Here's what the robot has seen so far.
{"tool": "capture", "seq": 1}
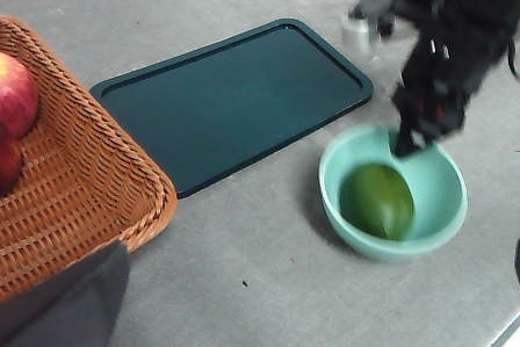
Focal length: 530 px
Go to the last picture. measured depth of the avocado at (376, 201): 0.434 metres
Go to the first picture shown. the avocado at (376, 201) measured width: 0.067 metres
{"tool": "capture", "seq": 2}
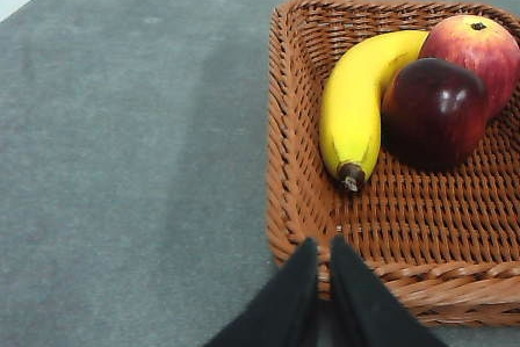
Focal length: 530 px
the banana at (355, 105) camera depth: 0.311 metres
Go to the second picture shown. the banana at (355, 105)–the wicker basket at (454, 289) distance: 0.144 metres
